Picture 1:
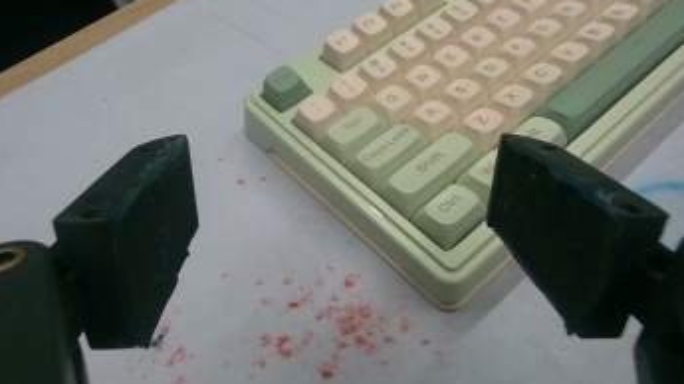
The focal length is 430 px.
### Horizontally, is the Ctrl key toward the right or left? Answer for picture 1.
right

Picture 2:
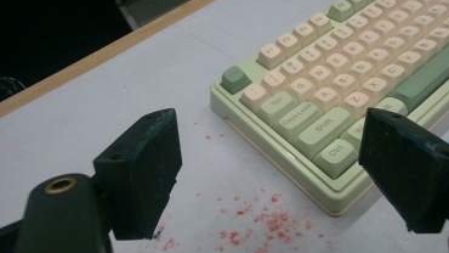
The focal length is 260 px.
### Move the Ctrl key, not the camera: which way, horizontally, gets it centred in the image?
left

